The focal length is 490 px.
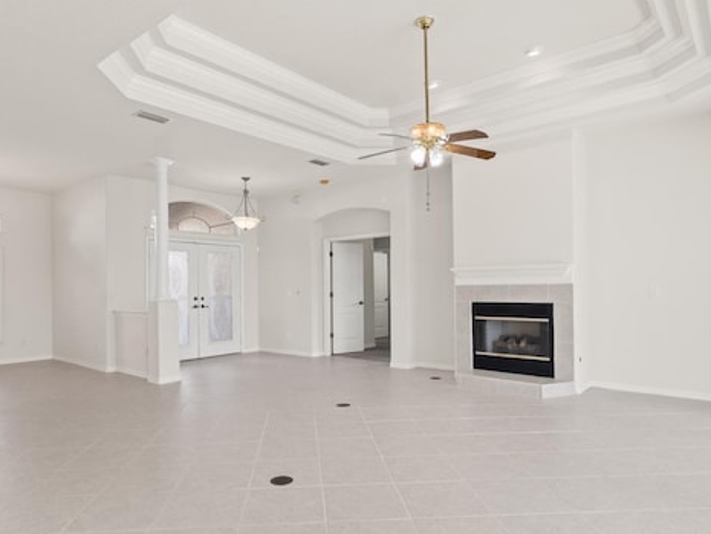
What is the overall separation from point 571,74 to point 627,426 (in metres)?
3.29

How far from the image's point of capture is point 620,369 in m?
5.68

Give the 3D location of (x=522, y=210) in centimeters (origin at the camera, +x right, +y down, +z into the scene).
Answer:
(193, -66, 582)

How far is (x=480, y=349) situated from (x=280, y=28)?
433 centimetres

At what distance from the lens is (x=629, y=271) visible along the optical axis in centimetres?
560

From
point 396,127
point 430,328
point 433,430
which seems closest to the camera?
point 433,430

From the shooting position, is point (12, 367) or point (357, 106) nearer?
point (357, 106)

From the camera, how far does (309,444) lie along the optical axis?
381 cm

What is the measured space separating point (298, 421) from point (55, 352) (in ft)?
19.7

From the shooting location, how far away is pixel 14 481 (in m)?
3.03

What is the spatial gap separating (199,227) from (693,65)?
7.17m

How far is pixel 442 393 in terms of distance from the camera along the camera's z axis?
219 inches

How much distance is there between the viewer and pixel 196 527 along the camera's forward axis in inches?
98.1

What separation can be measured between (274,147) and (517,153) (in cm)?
288

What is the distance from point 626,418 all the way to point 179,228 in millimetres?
6968

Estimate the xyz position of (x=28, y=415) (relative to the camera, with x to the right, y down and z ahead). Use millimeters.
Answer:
(-3257, 1475, 4591)

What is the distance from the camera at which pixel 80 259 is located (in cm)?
754

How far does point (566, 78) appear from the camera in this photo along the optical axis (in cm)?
494

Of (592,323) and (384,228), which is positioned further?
(384,228)

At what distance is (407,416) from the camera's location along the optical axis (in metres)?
4.62

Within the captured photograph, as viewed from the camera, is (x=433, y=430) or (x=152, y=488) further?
(x=433, y=430)

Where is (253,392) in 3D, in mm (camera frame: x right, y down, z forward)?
(-1223, 1485, 5637)

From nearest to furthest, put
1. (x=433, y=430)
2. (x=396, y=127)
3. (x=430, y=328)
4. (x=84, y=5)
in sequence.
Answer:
(x=84, y=5) → (x=433, y=430) → (x=396, y=127) → (x=430, y=328)
